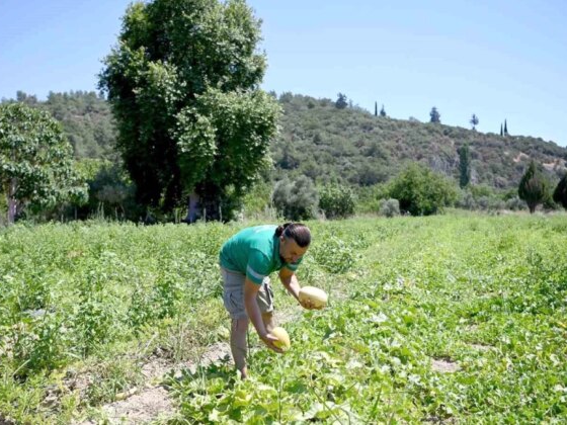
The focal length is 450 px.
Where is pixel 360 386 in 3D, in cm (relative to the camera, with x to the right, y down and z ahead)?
(59, 133, 349)

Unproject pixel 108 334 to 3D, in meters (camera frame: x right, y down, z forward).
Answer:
(-1.76, 1.23, 4.45)

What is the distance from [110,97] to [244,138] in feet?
21.9

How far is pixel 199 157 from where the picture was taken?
725 inches

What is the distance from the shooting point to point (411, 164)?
174 feet

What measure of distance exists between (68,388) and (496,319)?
15.6ft

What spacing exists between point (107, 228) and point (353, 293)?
6703mm

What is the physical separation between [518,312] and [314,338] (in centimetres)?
334

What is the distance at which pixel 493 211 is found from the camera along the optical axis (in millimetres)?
49802

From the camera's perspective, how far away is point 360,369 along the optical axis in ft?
13.1

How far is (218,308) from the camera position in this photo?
5699 millimetres

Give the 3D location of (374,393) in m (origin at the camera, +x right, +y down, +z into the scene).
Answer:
(0.67, 1.34, 3.37)

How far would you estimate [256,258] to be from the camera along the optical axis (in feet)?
11.5

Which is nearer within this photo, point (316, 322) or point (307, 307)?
point (307, 307)

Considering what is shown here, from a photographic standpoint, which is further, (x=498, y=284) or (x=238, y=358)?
(x=498, y=284)

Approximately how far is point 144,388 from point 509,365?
333 cm

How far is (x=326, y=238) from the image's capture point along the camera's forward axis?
12.2 metres

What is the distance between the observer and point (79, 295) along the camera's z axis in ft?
15.7

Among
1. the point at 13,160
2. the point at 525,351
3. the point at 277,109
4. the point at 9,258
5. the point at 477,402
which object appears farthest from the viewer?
the point at 277,109

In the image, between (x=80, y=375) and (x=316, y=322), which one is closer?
(x=80, y=375)

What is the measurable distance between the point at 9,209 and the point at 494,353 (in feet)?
59.3

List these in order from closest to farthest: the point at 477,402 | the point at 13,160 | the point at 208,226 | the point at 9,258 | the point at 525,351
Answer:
1. the point at 477,402
2. the point at 525,351
3. the point at 9,258
4. the point at 208,226
5. the point at 13,160

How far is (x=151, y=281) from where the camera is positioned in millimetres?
6416
